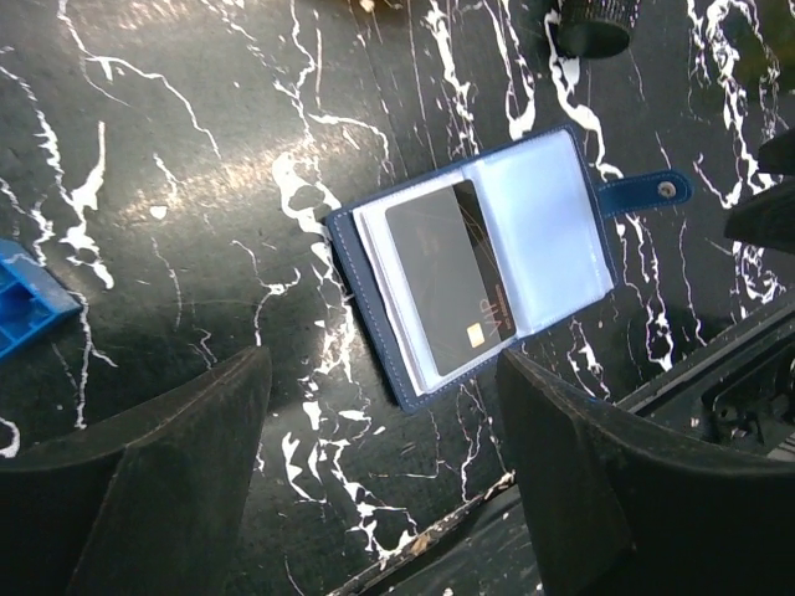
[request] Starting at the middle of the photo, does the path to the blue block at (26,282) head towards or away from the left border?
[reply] towards
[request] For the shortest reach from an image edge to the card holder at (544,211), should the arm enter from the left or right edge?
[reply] right
